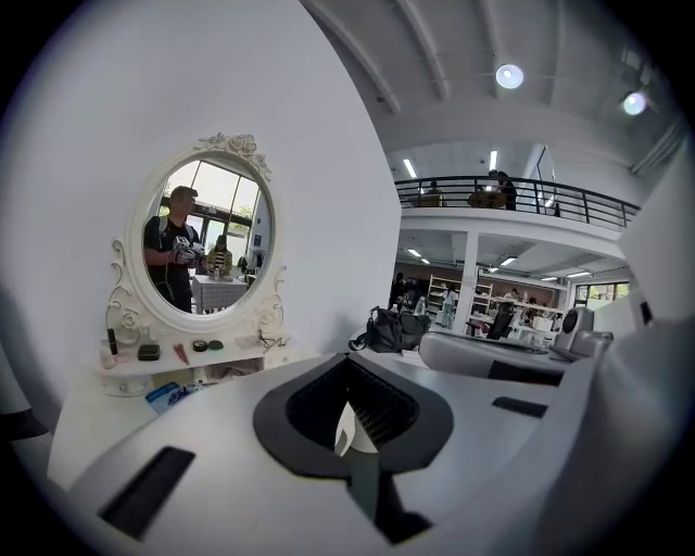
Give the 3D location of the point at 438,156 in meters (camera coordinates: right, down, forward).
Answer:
(2.685, -3.484, 3.734)

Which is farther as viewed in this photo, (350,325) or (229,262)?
(350,325)

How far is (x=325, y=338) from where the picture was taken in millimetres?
983

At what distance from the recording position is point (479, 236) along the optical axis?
2.659 m

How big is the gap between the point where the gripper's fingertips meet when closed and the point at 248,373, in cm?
59.7

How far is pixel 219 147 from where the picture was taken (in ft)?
1.188

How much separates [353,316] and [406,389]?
1184 millimetres

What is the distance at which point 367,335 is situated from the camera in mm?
910

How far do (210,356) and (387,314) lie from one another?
84.7cm

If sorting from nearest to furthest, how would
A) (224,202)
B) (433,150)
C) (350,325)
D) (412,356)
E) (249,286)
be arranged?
(224,202)
(249,286)
(412,356)
(350,325)
(433,150)

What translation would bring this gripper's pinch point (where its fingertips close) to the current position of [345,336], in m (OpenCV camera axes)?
(-0.004, 0.387, 1.067)

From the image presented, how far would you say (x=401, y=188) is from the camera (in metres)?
3.595

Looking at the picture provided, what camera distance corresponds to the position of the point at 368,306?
1.425m

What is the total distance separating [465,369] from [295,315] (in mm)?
773

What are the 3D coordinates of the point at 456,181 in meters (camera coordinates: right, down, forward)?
(2.570, -2.204, 3.041)

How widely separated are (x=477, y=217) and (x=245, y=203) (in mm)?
3571

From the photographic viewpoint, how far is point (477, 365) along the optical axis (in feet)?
0.205

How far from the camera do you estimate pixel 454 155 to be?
136.49 inches

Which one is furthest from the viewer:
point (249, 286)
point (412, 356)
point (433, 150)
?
point (433, 150)

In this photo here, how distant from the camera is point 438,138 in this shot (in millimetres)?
3095

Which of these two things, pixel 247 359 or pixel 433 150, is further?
pixel 433 150

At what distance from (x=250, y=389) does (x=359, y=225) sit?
112.5 cm

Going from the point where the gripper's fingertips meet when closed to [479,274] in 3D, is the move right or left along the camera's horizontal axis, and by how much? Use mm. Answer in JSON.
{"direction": "right", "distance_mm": 2630}

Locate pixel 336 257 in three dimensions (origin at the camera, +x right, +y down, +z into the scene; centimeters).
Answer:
(-5.4, -11.2, 94.7)

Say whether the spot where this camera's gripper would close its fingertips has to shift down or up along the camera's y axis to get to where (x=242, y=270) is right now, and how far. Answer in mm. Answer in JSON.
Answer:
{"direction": "up", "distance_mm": 77}

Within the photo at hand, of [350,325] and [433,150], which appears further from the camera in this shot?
[433,150]

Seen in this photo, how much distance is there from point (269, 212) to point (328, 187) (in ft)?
1.210
